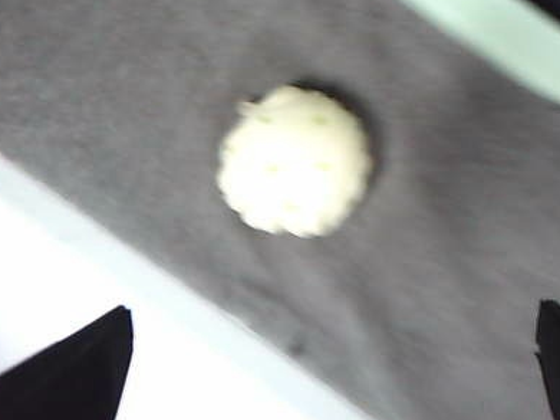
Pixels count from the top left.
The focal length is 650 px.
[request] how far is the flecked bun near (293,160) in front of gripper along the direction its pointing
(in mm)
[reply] 113
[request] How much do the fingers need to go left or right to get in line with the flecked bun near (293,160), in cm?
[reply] 1.5 left
